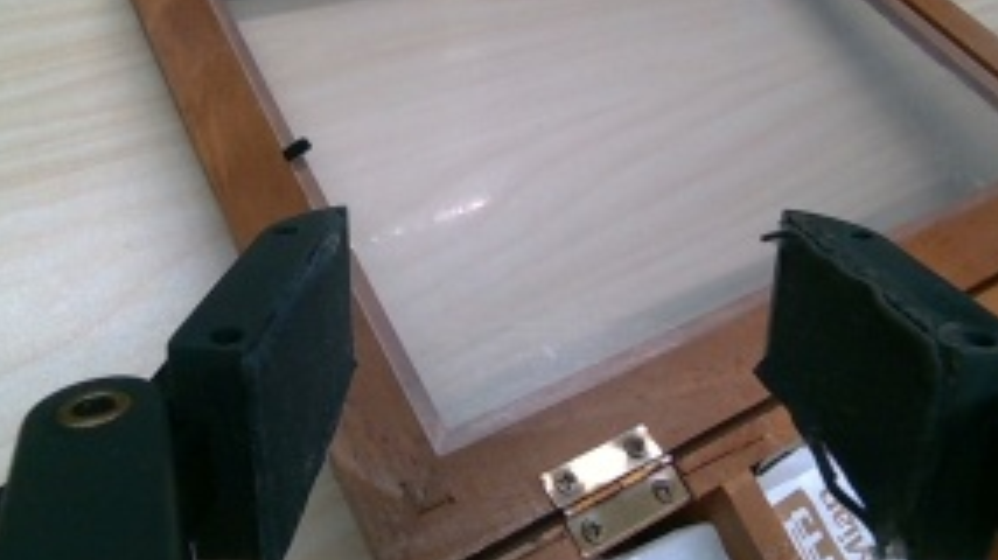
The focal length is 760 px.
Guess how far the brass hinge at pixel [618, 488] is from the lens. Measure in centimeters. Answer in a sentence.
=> The range from the camera to the brass hinge at pixel [618, 488] is 13.6 centimeters.
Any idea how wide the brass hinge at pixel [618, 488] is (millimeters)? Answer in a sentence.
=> A grasp on the brass hinge at pixel [618, 488] requires a jaw opening of about 15 millimeters.
